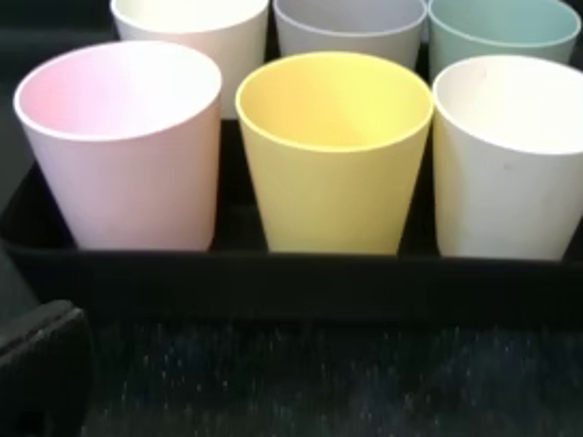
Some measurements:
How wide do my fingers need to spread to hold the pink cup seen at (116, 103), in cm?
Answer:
Best guess: 6.7 cm.
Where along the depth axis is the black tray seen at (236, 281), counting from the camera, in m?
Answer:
The black tray seen at (236, 281) sits about 0.270 m away.
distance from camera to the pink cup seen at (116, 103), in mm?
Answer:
The pink cup seen at (116, 103) sits about 298 mm away.
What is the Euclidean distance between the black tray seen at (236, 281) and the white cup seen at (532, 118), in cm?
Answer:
Just about 14.1 cm.
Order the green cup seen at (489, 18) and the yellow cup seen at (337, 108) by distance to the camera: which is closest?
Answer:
the yellow cup
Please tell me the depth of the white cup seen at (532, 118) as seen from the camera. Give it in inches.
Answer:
It's about 11.8 in away.
